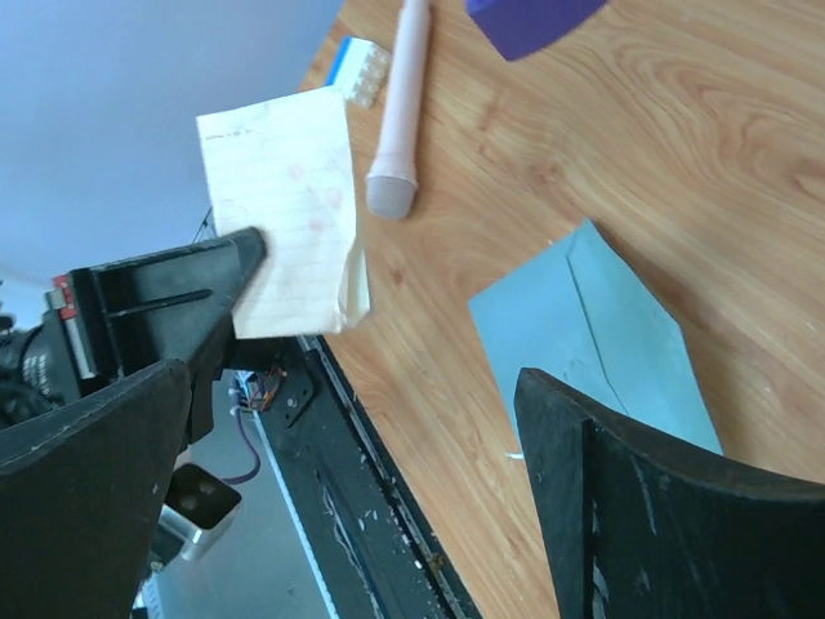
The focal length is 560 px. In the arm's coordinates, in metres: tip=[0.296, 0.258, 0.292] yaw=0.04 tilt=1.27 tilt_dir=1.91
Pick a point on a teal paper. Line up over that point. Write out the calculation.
Teal paper: at (572, 321)
Going straight down, the gripper lands at: (682, 420)
Gap right in the image: about -0.062 m
Gap up in the image: about 0.074 m
Image right, in the arm's axes = (cos(yaw), sin(yaw)) = (cos(0.04), sin(0.04)) = (0.999, 0.040)
Image up, in the arm's axes = (-sin(yaw), cos(yaw)) = (-0.040, 0.999)
Move = gap right * image right + gap up * image up = -0.062 * (0.999, 0.040) + 0.074 * (-0.040, 0.999) = (-0.065, 0.071) m
Goal = tip + move = (0.296, 0.258) + (-0.065, 0.071) = (0.231, 0.329) m
Distance to move = sqrt((-0.065)^2 + 0.071^2) = 0.096 m
Lined up before the move (within 0.02 m)? 0.096 >= 0.02, so no
